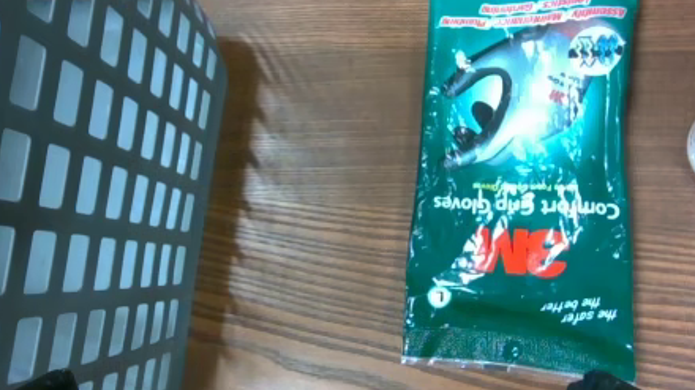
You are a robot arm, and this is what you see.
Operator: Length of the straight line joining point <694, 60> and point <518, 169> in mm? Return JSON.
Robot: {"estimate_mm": 135}
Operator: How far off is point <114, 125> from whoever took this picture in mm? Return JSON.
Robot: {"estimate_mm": 253}
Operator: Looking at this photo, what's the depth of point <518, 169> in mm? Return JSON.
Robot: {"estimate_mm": 341}
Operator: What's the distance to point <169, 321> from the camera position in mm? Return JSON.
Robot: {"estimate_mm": 340}
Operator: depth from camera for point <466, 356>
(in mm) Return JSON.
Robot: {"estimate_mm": 330}
